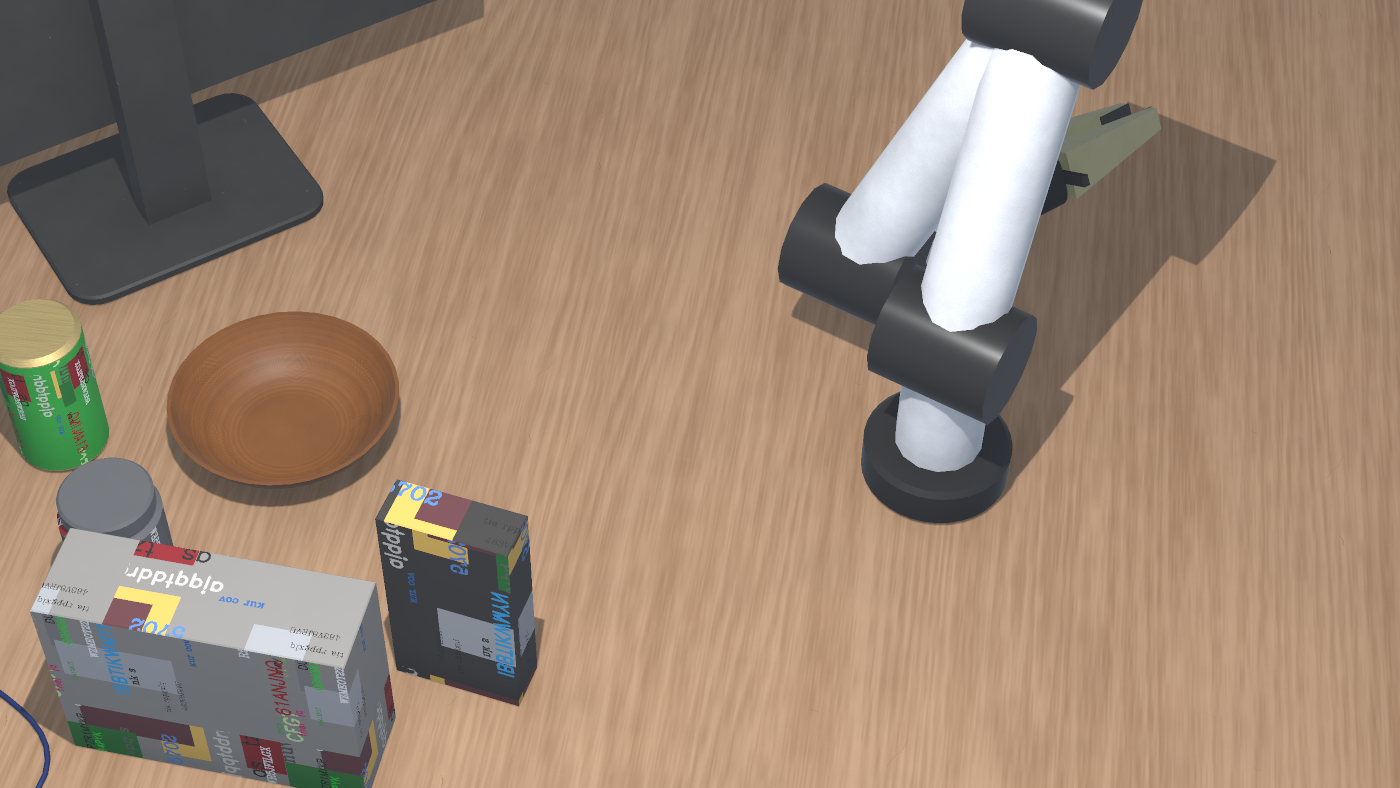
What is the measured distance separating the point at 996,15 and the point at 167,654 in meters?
0.656

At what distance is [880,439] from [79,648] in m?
0.587

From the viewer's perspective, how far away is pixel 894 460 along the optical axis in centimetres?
168.8

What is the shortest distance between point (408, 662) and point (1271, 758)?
58.8 centimetres

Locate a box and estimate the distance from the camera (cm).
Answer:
(217, 661), 144.1 cm

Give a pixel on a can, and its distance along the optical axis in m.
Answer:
(50, 385), 1.640 m

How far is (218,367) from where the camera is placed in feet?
5.744

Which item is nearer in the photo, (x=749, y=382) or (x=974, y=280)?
(x=974, y=280)

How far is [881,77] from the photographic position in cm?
201.6

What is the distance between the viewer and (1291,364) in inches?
70.99

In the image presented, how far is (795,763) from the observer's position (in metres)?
1.558

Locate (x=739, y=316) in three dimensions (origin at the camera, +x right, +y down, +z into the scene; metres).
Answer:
(0.031, -0.061, 1.827)

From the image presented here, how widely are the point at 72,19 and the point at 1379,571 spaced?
103.8 centimetres

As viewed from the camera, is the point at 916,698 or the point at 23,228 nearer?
the point at 916,698

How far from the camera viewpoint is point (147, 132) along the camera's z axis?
1.803 m

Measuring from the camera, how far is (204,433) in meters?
1.719

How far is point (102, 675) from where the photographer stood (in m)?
1.482

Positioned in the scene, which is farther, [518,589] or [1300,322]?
[1300,322]

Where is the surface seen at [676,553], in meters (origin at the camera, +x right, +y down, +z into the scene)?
(-0.017, 0.115, 1.672)
